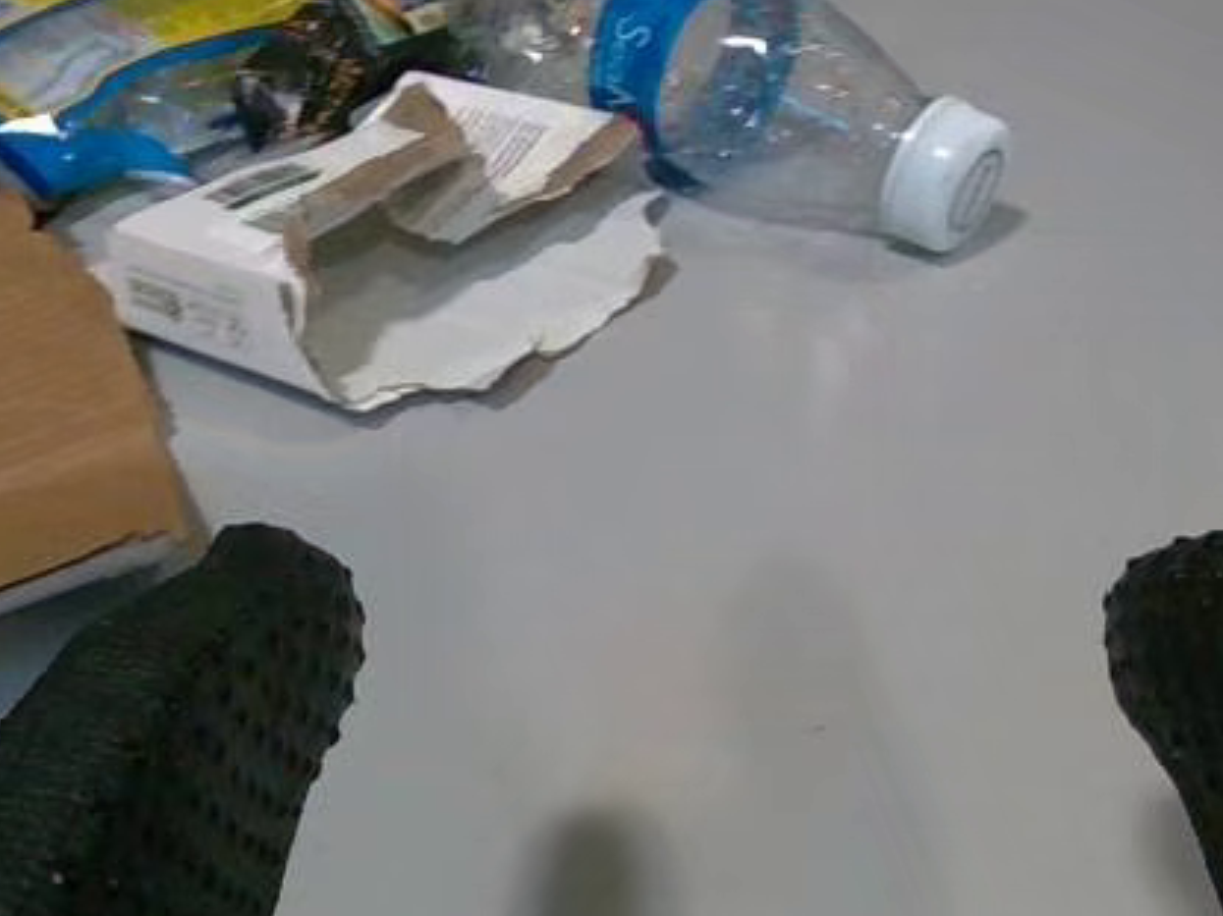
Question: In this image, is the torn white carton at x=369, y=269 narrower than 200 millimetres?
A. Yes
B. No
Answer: A. Yes

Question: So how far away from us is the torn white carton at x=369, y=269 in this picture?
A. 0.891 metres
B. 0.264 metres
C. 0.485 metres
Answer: B. 0.264 metres

